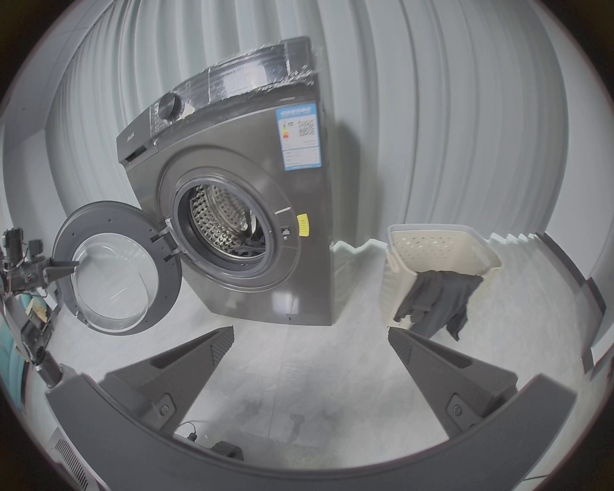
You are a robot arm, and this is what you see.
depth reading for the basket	574 millimeters
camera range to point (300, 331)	646 millimeters
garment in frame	Y
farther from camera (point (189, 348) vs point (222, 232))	point (222, 232)
